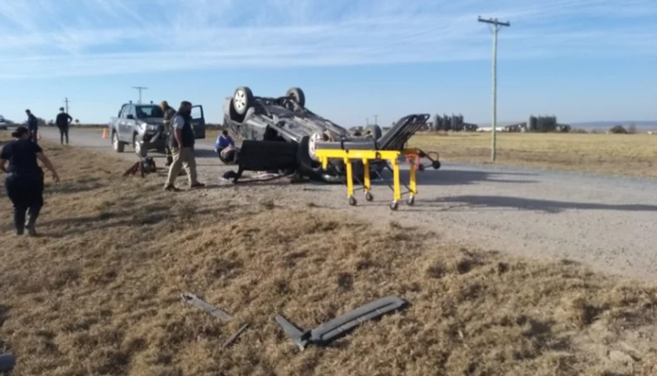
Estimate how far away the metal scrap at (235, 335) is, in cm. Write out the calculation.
Endpoints: (222, 348), (249, 323)
True size ~ 34.1 cm
Size in pixels = sqrt((249 - 222)**2 + (348 - 323)**2) = 37 px
Focal length ~ 690 px
Depth = focal length * true size / size in pixels = 690 * 34.1 / 37 = 635.9 cm
